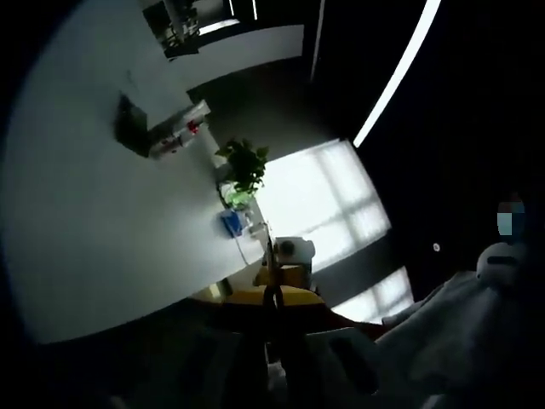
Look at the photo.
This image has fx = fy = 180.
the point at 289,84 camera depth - 2926 millimetres.
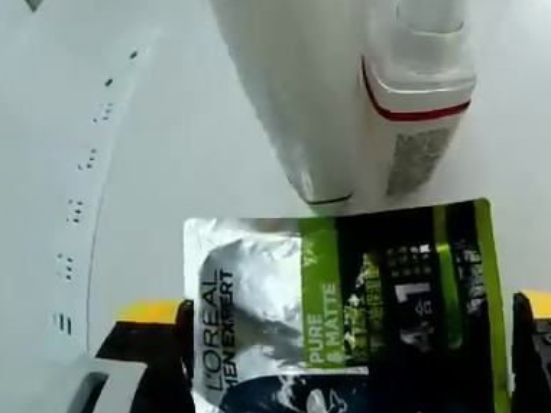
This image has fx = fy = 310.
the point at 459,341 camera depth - 112 millimetres.
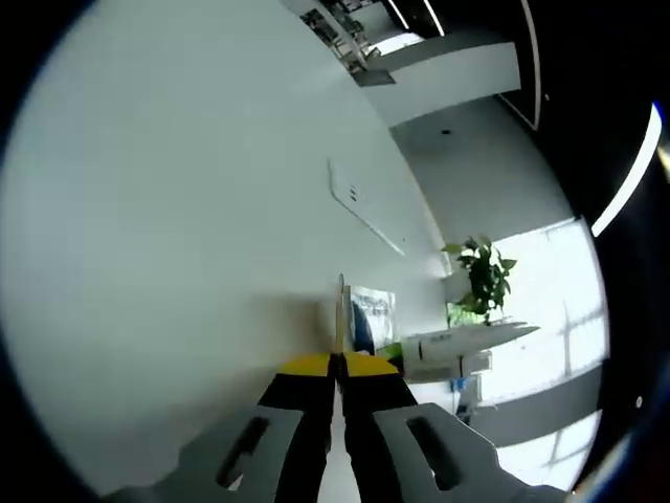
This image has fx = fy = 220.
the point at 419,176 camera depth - 2651 millimetres.
